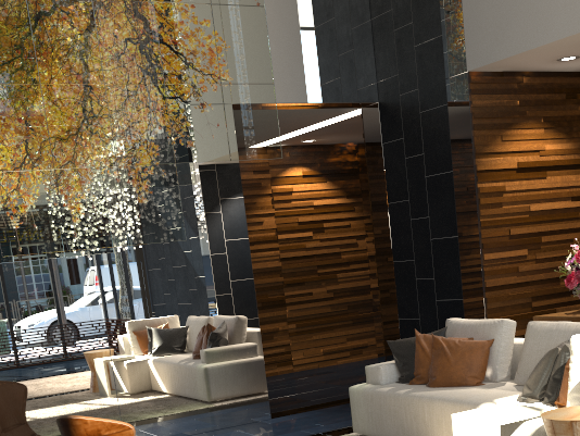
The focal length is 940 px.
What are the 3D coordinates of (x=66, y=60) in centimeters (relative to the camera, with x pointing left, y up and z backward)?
(154, 104, -714)

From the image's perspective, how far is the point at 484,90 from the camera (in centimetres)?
827

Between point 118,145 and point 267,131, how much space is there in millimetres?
1217

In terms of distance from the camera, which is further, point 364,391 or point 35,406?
point 35,406

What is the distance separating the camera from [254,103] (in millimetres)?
7777

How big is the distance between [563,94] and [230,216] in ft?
10.3

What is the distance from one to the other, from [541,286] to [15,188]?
4.51 metres

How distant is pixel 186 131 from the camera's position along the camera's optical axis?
7495 millimetres

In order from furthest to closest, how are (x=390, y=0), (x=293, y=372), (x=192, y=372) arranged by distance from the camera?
(x=293, y=372) → (x=390, y=0) → (x=192, y=372)

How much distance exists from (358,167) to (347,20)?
359 centimetres

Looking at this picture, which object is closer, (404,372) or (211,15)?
(404,372)

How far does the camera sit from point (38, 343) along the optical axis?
7721 millimetres

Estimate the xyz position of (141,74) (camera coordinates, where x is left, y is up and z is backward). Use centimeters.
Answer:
(106, 99, -738)

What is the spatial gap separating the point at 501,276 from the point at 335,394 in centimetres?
242

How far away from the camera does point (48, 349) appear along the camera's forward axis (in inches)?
305

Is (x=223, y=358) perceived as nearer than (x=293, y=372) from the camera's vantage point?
Yes

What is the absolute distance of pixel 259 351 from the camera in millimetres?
8606

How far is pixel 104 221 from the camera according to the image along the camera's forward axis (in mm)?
7133

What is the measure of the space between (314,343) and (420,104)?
433cm

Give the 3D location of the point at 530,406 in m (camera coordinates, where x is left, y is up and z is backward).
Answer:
(-1.45, -1.10, -5.49)

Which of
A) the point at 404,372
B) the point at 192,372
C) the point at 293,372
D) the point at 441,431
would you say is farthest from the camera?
the point at 293,372

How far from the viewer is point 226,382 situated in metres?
8.43

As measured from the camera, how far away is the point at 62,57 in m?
7.12
